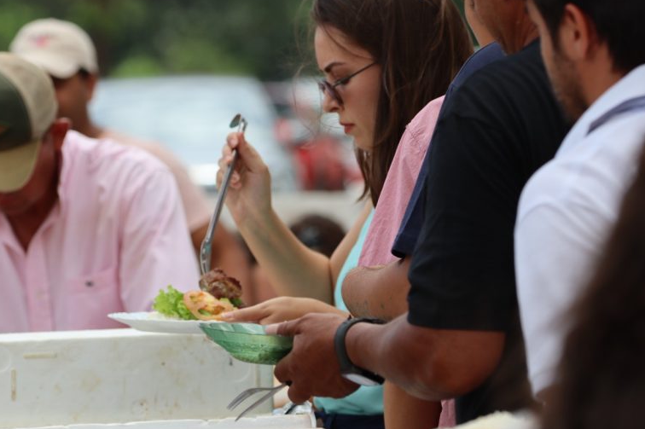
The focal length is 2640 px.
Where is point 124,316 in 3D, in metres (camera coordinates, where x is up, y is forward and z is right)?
(-0.25, 6.48, -0.49)

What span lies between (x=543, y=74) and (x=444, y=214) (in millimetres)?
343

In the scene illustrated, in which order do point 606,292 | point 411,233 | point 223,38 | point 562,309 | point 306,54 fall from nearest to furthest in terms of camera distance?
point 606,292, point 562,309, point 411,233, point 306,54, point 223,38

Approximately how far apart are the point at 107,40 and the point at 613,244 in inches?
1650

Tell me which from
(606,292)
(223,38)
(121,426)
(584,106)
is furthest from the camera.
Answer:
(223,38)

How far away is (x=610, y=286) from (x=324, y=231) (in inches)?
320

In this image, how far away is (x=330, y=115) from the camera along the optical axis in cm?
730

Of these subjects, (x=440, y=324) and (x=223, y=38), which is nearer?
(x=440, y=324)

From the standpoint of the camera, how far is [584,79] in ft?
13.0

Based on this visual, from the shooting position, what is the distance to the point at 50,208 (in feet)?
28.7

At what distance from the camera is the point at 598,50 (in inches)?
156

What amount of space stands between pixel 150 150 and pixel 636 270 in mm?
8859

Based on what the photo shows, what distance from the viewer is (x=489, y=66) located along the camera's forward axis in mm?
4383

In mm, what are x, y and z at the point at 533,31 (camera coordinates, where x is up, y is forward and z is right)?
(326, 4720, 377)

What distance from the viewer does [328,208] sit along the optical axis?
18675 millimetres

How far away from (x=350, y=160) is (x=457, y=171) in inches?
920

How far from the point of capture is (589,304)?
8.72ft

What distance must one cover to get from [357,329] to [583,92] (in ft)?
2.84

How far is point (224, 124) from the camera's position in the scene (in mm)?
20894

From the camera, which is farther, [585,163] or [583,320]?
[585,163]

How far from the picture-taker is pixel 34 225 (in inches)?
342

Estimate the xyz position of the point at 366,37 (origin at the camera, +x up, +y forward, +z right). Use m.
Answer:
(0.43, 6.43, 0.11)

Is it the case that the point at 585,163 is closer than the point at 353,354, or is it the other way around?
the point at 585,163
